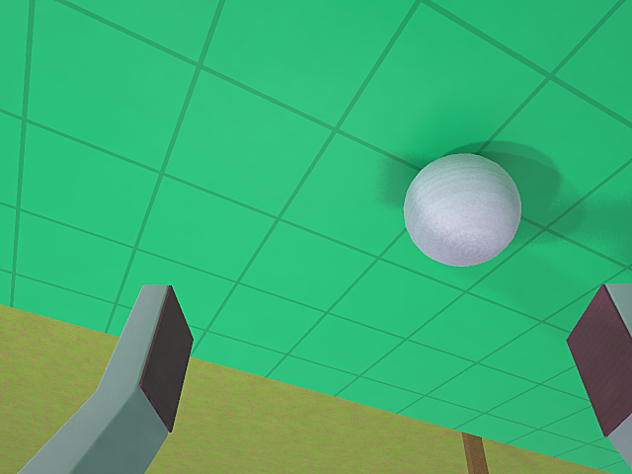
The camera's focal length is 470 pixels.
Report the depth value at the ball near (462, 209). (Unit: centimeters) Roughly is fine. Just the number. 15
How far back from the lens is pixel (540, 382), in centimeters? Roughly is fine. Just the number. 30
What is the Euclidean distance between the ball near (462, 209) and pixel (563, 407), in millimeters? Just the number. 243
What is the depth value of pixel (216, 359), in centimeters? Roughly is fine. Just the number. 29
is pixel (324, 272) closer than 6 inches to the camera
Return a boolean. false
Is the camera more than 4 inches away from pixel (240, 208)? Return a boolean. true
